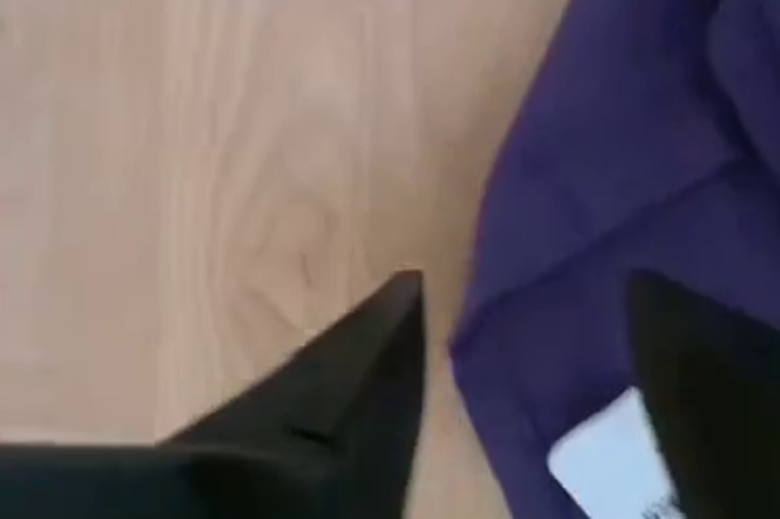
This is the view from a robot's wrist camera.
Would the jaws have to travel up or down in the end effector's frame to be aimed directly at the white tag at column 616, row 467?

Down.

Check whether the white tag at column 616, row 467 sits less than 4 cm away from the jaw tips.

No.

